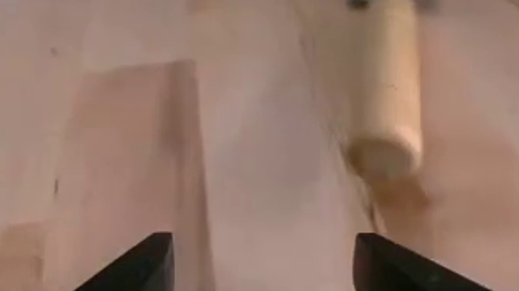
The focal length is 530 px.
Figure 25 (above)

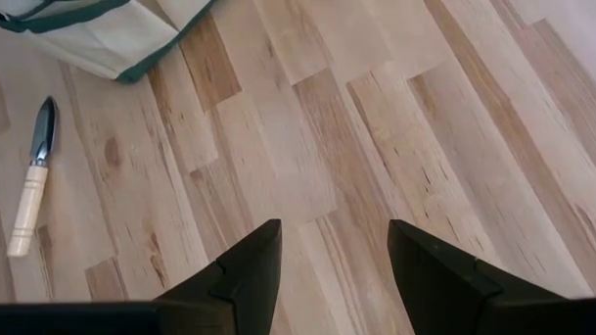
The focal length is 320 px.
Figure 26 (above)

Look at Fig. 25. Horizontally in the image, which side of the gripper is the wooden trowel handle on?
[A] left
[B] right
B
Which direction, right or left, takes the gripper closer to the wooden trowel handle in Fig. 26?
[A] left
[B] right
A
